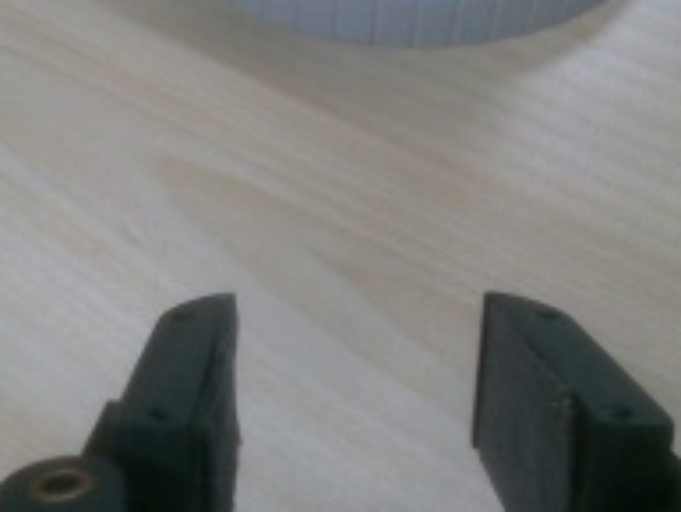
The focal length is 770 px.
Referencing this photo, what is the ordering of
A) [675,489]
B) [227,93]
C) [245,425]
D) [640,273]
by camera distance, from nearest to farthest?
[675,489], [245,425], [640,273], [227,93]

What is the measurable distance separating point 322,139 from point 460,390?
71 millimetres

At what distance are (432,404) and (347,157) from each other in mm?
65

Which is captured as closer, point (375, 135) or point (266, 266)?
point (266, 266)

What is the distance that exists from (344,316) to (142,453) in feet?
0.322

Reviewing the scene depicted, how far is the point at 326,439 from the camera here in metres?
0.152

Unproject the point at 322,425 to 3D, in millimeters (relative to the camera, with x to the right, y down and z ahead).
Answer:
(-4, 34, 153)

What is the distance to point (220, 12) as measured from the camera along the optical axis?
21.1 centimetres

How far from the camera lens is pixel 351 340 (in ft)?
0.536

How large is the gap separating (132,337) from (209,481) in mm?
94

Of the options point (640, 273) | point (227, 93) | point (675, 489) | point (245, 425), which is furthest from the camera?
point (227, 93)

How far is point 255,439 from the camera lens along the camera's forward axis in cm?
15.1

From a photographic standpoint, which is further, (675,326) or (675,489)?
(675,326)

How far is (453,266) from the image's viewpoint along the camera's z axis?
0.570 ft

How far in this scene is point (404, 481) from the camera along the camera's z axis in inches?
5.84

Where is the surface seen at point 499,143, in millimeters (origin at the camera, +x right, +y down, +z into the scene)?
(38, -27, 192)

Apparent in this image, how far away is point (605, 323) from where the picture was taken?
0.168 m

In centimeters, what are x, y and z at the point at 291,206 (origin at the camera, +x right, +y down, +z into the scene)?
(-1.2, -1.1, 18.0)

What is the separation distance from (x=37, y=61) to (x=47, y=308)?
0.243 feet

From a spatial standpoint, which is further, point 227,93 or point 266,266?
point 227,93

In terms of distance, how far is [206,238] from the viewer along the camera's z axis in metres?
0.175

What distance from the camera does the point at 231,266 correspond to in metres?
0.171

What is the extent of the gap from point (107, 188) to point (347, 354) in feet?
0.230
